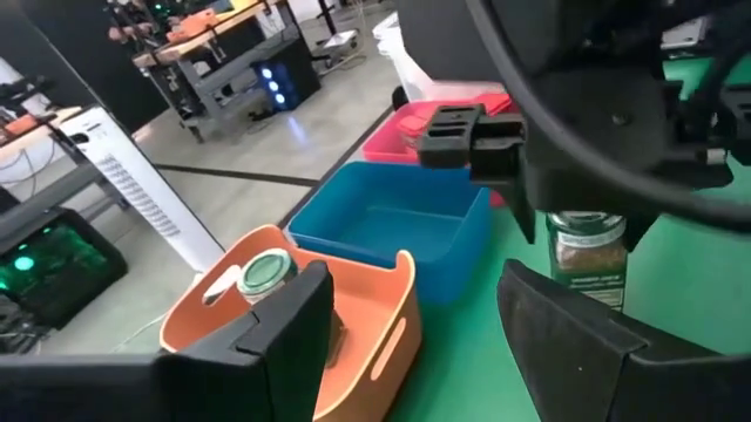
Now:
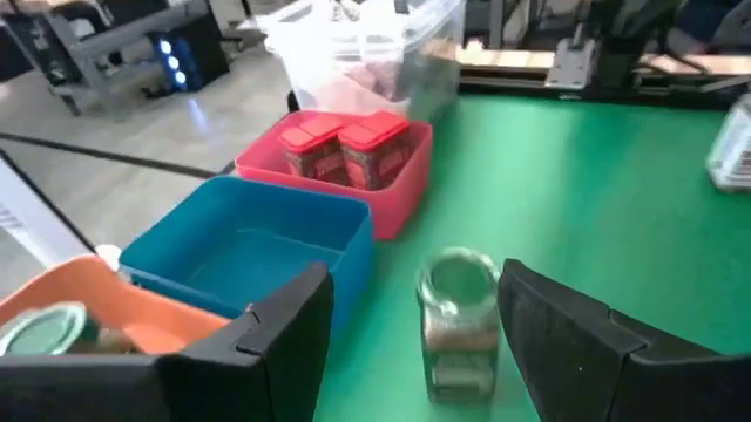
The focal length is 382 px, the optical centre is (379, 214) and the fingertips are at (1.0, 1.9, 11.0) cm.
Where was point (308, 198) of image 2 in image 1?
[429, 172]
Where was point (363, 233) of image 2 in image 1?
[480, 201]
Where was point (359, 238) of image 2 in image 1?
[477, 205]
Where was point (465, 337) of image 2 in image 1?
[595, 256]
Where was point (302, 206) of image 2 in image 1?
[423, 180]
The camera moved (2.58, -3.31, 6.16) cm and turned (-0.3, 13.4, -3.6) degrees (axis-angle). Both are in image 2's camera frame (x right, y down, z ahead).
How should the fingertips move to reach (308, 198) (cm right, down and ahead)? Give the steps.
In image 1: (429, 172)
Lens distortion: small
Corrected for the turn = (429, 172) rotated by (0.3, -13.4, 3.6) degrees = (342, 171)
Disparity in x = 342 - 308 = 34 px
Pixels from centre = 342 - 379 = -37 px
Depth = (focal length * move right - pixels from centre * move ahead) / disparity = (382 * 2.58 - (-37) * 6.16) / 34 = (985.56 - (-227.92)) / 34 = 1213.48 / 34 = 35.7 cm
Right of the camera = (x - centre x) * depth / focal length = (308 - 379) * 35.7 / 382 = -6.6 cm
Down from the camera = (y - centre y) * depth / focal length = (198 - 214) * 35.7 / 382 = -1.5 cm
From the fingertips = (right, down, depth) - fingertips = (-6.6, -1.5, 35.7) - (1.0, 1.9, 11.0) = (-7.6, -3.4, 24.7) cm
Between the fingers? no
